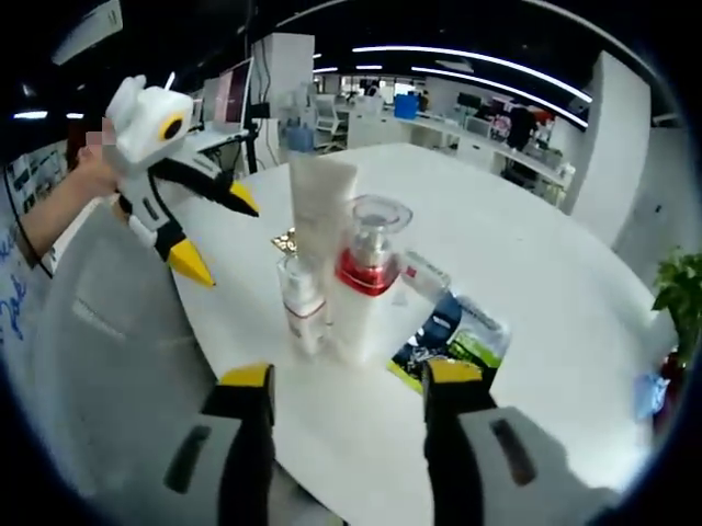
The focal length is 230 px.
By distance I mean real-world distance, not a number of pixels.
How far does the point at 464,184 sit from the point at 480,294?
20.04 inches

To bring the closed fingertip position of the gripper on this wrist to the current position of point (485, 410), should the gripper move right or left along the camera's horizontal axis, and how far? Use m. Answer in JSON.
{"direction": "right", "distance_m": 0.037}

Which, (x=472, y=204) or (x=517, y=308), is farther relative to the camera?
(x=472, y=204)

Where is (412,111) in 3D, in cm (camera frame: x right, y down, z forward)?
(80.6, -189.5, 236.9)

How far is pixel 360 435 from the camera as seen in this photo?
0.546 ft

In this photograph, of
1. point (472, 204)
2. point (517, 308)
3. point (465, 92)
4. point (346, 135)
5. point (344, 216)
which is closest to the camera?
point (344, 216)

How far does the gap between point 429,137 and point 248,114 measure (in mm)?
3179

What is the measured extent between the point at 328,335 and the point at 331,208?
0.514ft

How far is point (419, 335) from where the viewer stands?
249mm

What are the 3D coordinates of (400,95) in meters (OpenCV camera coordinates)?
(0.652, -2.080, 2.286)

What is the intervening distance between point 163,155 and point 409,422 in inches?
13.64

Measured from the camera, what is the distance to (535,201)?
682 mm

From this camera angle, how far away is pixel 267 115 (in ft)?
11.423

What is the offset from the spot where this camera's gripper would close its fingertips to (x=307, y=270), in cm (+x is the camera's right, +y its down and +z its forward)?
(-4.0, -5.0, 3.2)

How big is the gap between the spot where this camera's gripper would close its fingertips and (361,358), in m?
0.093

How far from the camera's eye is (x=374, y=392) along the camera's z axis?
0.201m

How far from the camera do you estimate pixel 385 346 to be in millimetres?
242

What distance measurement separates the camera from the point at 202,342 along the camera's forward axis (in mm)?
223

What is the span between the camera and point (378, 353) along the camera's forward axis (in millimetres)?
235

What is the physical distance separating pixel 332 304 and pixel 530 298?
34.2cm

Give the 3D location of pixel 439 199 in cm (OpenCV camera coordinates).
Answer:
(23.2, -15.9, 54.5)

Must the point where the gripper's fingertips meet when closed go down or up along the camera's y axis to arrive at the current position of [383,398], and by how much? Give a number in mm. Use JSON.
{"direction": "down", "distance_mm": 79}

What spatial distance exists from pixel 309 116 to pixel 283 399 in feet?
12.780

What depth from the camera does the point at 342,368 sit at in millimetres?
221

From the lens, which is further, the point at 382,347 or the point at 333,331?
the point at 382,347

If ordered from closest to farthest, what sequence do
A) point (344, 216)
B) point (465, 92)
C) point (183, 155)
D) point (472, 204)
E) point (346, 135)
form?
point (344, 216), point (183, 155), point (472, 204), point (346, 135), point (465, 92)

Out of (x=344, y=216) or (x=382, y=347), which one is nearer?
(x=344, y=216)
